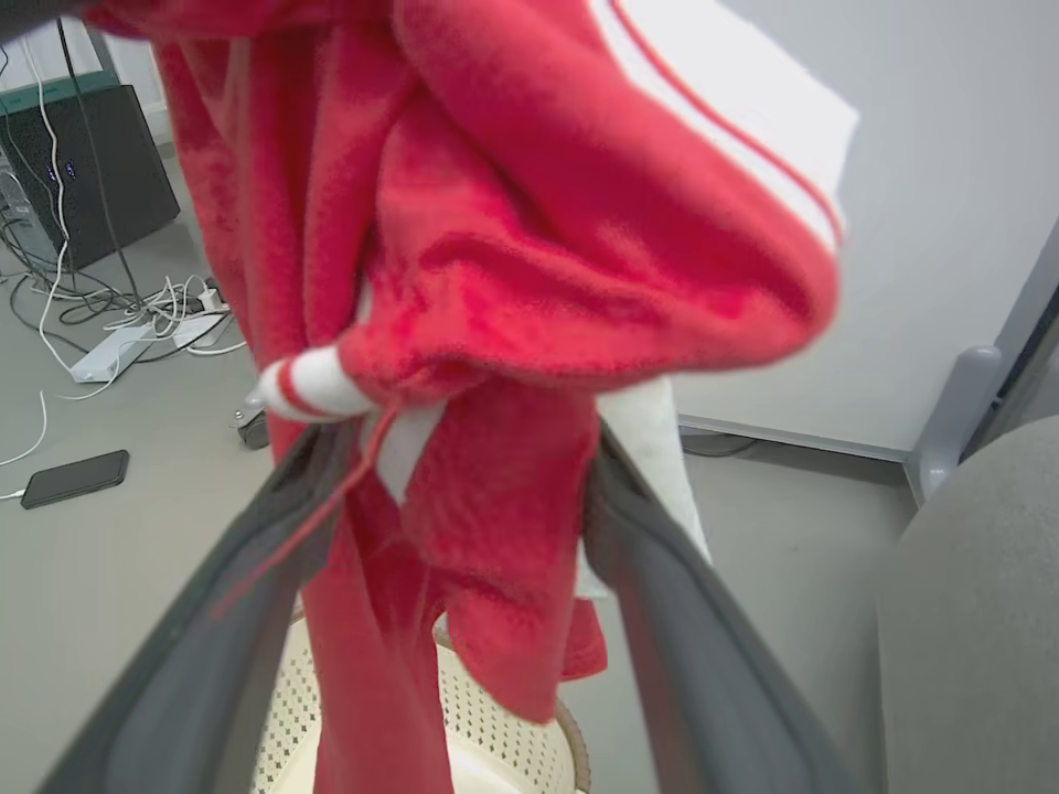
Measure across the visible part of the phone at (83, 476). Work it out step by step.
Actual span ≈ 16.8 cm
Opposite edges: (25, 492), (127, 465)
Span in the image = √((127 − 25)² + (492 − 465)²) = 106 px
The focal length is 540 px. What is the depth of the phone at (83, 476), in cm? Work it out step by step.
Distance from the camera = focal length × actual span / span in the image = 540 × 16.8 / 106 = 85.6 cm
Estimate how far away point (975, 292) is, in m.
0.525
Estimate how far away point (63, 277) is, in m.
1.595
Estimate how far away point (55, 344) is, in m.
1.283
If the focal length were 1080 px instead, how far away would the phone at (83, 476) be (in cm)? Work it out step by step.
Distance from the camera = focal length × actual span / span in the image = 1080 × 16.8 / 106 = 171.2 cm
